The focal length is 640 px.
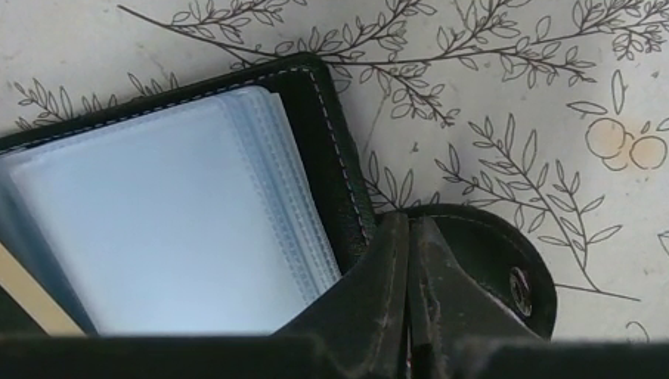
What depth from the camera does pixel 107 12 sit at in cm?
14.6

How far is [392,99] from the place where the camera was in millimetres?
142

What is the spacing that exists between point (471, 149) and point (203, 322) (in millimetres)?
79

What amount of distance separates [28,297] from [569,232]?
12.9cm

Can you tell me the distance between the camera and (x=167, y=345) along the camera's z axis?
0.118 feet

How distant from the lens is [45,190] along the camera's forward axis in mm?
155

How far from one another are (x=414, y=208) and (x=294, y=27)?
5.0cm

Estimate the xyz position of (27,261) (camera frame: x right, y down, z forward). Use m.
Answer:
(-0.072, 0.017, 0.163)

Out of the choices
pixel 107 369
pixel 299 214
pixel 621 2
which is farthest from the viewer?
pixel 299 214

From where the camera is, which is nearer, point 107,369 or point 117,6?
point 107,369

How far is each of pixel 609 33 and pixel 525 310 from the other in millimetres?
69

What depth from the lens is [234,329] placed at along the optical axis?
164 millimetres

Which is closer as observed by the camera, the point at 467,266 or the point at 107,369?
the point at 107,369

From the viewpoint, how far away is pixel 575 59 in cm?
13.2

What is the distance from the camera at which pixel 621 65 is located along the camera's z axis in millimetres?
131

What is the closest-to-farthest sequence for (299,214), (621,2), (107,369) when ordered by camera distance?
(107,369), (621,2), (299,214)

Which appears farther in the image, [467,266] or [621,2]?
[467,266]

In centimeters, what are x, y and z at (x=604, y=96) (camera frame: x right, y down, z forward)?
(6.0, -2.0, 13.4)

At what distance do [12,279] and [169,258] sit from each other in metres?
0.04

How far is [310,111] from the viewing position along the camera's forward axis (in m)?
0.14

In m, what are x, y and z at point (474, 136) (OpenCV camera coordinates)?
(0.032, -0.012, 0.142)

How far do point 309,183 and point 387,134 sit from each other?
21 millimetres

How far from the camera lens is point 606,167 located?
0.14 metres
